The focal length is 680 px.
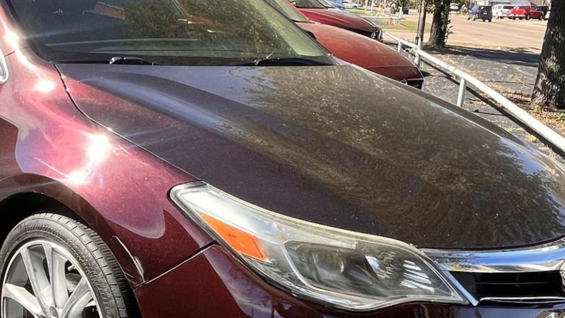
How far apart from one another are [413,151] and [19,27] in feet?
4.64

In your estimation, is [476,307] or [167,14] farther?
[167,14]

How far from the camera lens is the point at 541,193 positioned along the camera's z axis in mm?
2287

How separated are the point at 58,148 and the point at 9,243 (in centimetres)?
39

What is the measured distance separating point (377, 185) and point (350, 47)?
4.60 m

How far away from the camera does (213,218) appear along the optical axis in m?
1.69

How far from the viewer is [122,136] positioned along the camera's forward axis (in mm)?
1907

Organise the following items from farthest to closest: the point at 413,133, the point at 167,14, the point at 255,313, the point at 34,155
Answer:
the point at 167,14 > the point at 413,133 > the point at 34,155 > the point at 255,313

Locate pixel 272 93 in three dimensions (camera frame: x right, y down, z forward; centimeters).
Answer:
(-4, -24, 252)

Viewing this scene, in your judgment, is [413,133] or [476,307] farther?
[413,133]

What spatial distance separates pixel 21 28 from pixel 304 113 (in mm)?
1031

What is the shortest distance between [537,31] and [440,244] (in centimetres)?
4676

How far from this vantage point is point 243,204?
5.61ft

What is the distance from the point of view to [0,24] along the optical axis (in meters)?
2.33

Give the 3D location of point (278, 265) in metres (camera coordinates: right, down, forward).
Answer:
(-0.01, 0.26, 1.63)

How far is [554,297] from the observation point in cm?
195

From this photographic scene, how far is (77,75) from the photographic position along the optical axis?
7.22 ft

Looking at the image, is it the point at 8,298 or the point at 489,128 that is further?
the point at 489,128

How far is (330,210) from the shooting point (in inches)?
69.3

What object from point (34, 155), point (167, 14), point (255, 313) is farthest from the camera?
point (167, 14)

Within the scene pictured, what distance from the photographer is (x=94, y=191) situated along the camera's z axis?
1831 millimetres

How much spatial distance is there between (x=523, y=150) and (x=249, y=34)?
130 centimetres

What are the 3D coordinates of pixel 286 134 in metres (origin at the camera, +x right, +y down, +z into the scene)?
(0.01, -0.08, 2.12)
